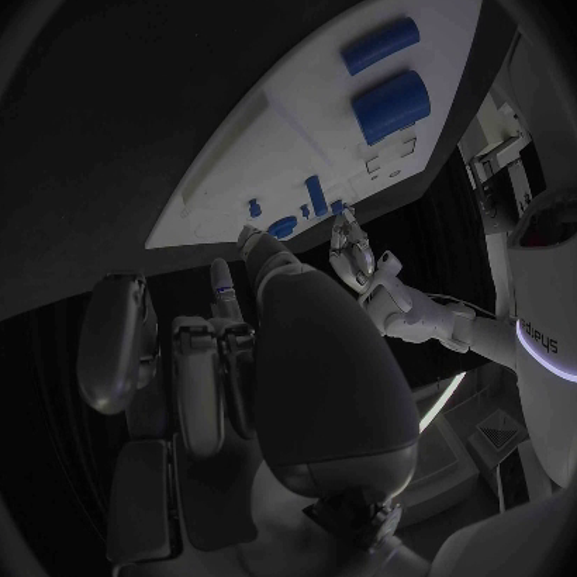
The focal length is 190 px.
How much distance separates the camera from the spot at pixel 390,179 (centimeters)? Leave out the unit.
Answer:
33.0
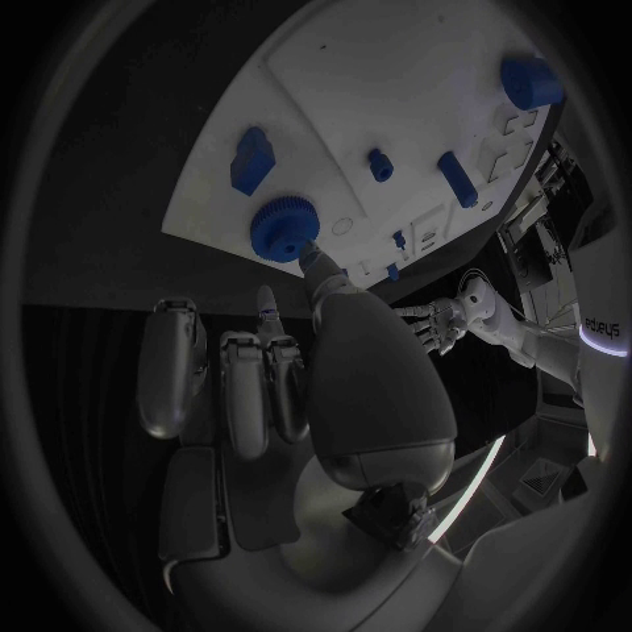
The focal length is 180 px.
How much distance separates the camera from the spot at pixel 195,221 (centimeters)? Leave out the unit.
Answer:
11.1
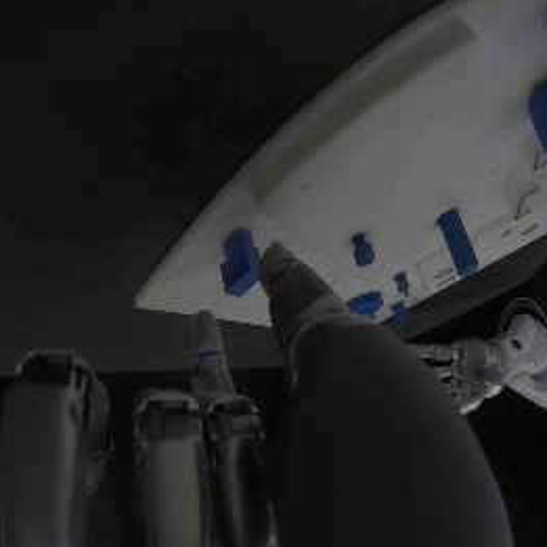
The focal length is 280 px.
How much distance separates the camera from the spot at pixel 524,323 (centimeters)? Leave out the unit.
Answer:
36.4
